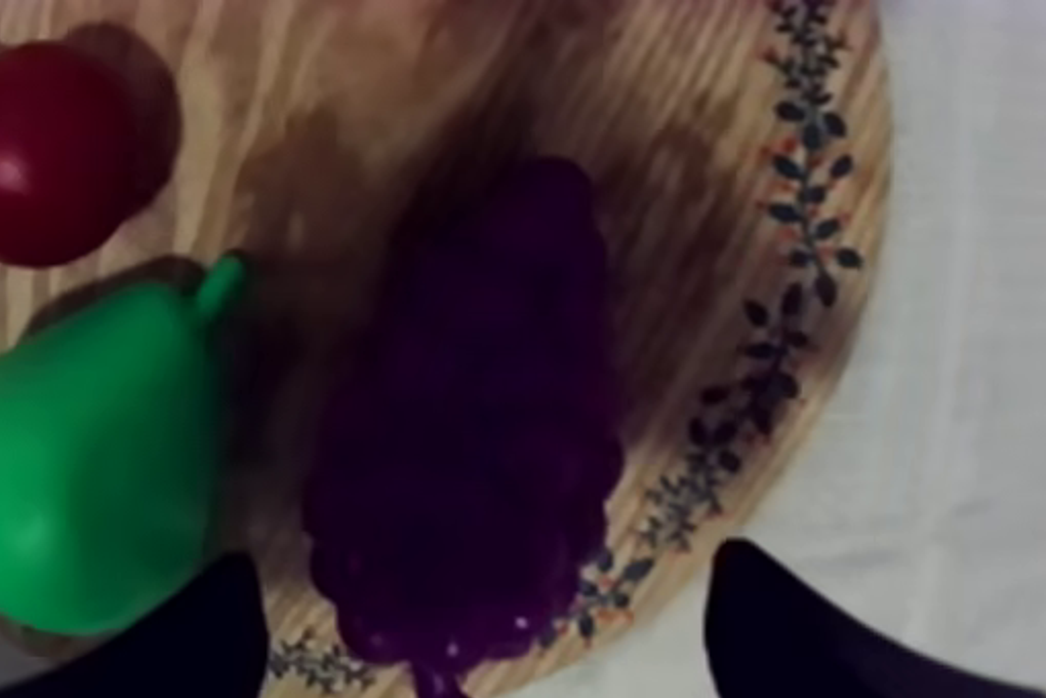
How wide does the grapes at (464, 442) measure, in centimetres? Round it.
I'd say 6 centimetres.
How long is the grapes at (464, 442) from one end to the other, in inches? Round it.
I'd guess 4 inches.
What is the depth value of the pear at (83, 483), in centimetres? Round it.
13 centimetres from the camera.
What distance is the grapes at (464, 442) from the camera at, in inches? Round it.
6 inches, roughly.
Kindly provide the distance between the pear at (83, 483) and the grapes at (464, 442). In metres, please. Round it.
About 0.07 metres apart.
